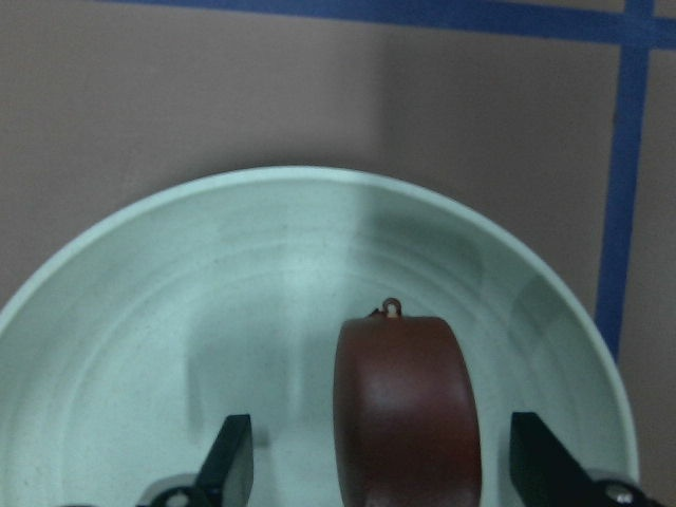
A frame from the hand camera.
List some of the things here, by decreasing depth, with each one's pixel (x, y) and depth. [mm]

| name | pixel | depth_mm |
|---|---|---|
| white plate | [124, 357] | 151 |
| dark red object | [406, 426] | 121 |

